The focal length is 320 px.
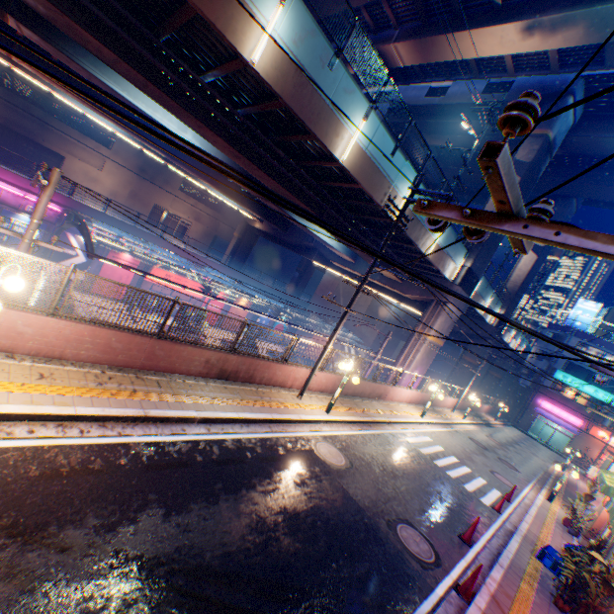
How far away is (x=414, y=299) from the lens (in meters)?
26.6

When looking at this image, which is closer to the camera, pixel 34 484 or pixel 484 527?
pixel 34 484

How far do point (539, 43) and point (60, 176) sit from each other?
25.8m

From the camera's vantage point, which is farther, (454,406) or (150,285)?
(150,285)

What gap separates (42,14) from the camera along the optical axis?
392 inches

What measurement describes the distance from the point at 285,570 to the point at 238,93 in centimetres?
1462

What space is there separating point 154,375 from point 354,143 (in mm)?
11605

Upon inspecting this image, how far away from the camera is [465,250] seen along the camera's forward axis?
23.6 metres

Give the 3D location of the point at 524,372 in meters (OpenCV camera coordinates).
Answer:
(33.05, 9.89, 48.52)

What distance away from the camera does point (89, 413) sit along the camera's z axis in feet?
20.8

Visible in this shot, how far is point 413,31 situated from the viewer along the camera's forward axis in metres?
23.1

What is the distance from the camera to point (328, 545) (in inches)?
263

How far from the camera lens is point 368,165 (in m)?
14.2

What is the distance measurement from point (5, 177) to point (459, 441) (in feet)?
117

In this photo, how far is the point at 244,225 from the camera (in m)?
45.2

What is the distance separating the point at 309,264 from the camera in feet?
183

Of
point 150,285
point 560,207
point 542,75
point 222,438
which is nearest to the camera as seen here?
point 222,438

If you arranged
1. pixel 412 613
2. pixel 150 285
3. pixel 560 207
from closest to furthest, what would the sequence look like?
pixel 412 613 < pixel 150 285 < pixel 560 207

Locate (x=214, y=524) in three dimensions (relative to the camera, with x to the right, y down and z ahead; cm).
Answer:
(-168, 393, 572)

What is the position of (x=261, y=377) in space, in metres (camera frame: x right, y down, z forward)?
(-1.72, 2.65, 11.97)

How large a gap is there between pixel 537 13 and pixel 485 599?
1054 inches

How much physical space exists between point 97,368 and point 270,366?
572 cm

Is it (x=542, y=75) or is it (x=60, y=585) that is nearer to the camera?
(x=60, y=585)
